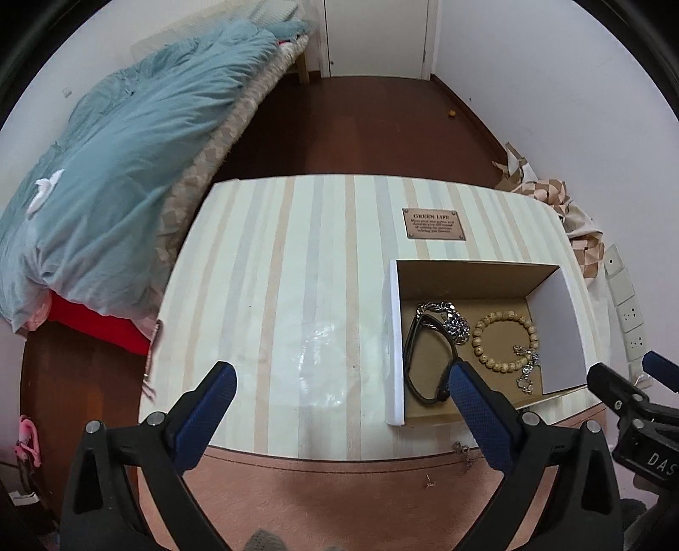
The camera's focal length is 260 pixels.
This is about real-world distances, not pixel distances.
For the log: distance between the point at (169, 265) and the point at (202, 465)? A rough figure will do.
0.30 m

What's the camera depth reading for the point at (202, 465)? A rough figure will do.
0.18 m

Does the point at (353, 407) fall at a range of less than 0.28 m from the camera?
yes

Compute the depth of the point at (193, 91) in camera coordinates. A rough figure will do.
0.36 m

